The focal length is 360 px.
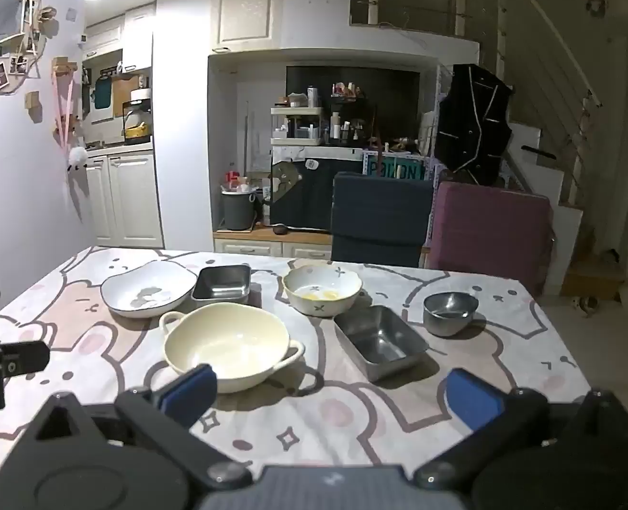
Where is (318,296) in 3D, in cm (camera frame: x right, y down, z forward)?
(0.9, 8.0, 67.8)

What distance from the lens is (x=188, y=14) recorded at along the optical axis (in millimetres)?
1876

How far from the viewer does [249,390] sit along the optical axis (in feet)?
1.483

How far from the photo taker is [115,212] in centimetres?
257.6

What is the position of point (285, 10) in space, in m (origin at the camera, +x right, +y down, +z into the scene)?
(-0.196, -1.508, 1.810)

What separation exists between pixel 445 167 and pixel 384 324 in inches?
68.68

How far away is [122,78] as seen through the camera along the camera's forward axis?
97.23 inches

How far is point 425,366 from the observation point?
19.62 inches

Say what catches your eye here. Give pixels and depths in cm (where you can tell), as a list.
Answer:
- small steel cup [450,312]
- white leaf-print plate [147,288]: 70.9 cm
- cream two-handled bowl [232,346]: 54.1 cm
- white flower bowl [321,291]

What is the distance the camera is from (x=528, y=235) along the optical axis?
194.5 cm

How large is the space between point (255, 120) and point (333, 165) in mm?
815

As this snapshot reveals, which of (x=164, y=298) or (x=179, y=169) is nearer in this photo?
(x=164, y=298)

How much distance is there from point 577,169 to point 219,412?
2554 mm

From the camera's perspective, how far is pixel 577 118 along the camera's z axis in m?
1.770

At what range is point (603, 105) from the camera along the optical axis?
73.41 inches

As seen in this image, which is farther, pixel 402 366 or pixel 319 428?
pixel 402 366

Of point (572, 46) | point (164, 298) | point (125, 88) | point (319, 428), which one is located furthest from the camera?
point (125, 88)

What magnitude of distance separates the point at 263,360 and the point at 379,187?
0.973 metres
